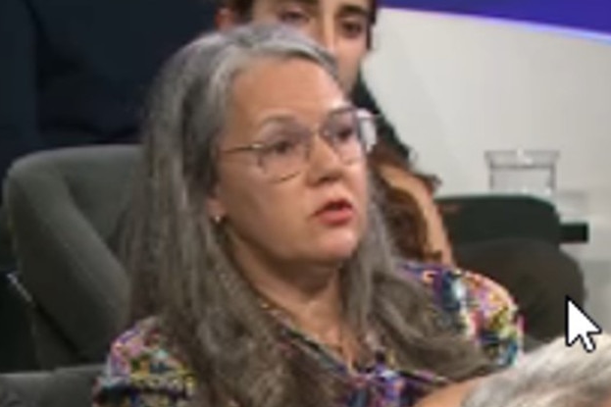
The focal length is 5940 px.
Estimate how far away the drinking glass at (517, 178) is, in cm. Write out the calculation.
Opposite edges: (484, 156), (558, 156)
Actual size ≈ 13.7 cm
Apparent size = 558 - 484 = 74 px
Distance = focal length · actual size / apparent size = 5940 · 13.7 / 74 = 1099.7 cm
